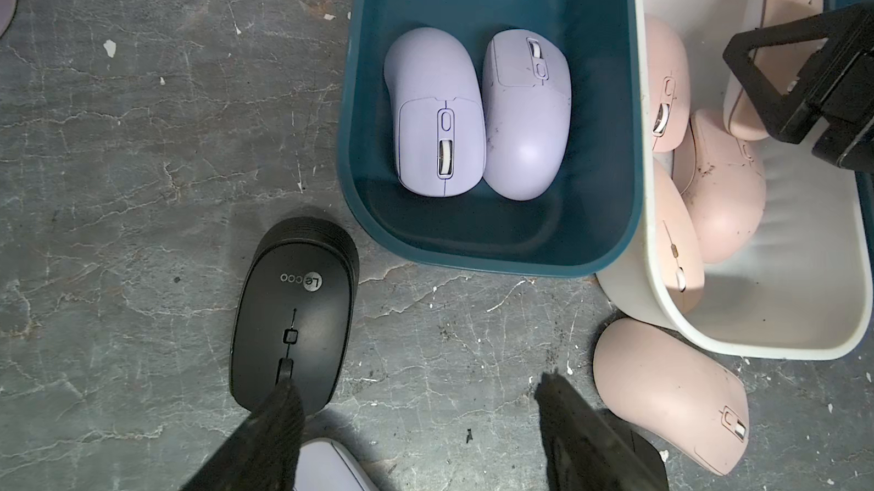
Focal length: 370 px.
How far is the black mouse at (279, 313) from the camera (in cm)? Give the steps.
Actual size ≈ 5.7 cm
Opposite edges: (239, 306), (349, 326)
Size in the image = sqrt((349 - 239)^2 + (326 - 306)^2) = 112 px
Distance = focal length * actual size / size in the image = 370 * 5.7 / 112 = 18.8 cm
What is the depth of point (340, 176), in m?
0.172
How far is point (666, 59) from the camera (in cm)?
26.0
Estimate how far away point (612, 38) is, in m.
0.233
